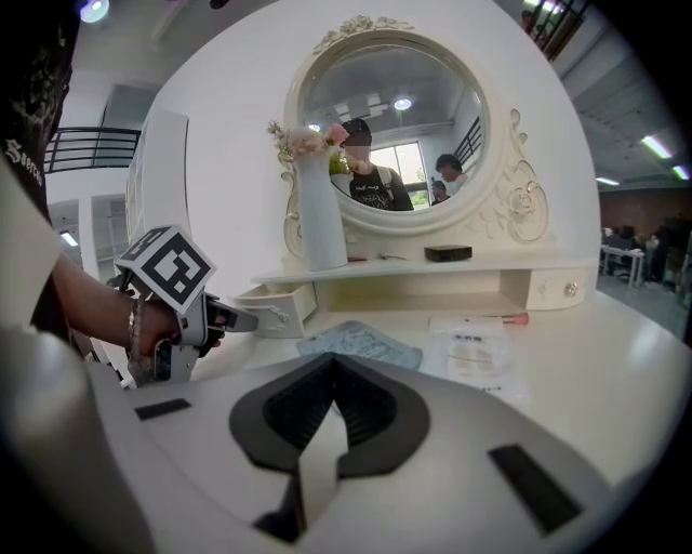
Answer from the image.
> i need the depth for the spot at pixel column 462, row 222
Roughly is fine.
around 28cm
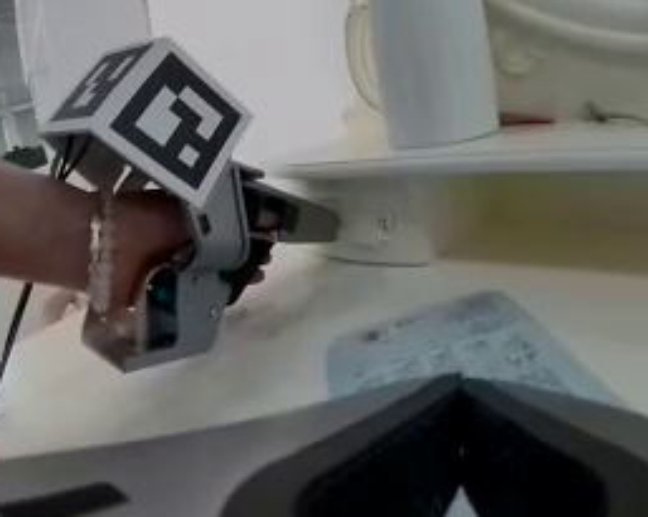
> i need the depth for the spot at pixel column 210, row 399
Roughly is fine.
around 23cm
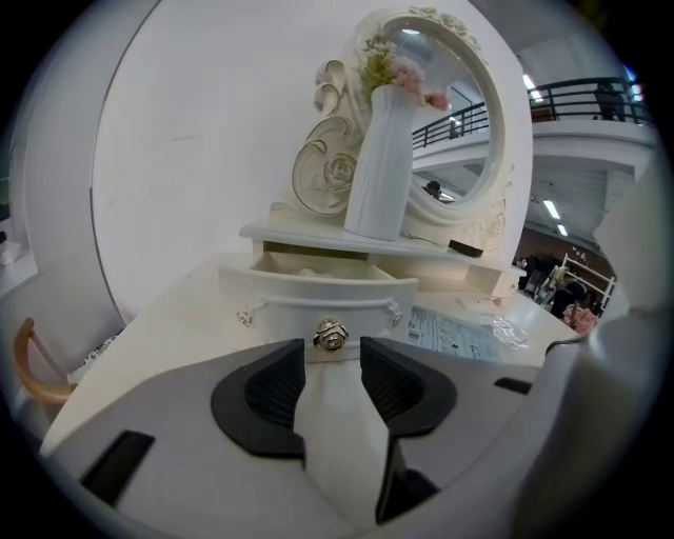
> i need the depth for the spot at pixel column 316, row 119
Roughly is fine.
around 21cm
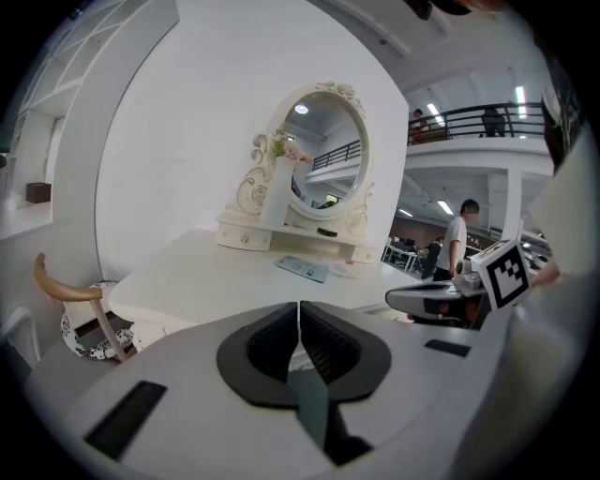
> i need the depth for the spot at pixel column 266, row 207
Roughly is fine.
around 45cm
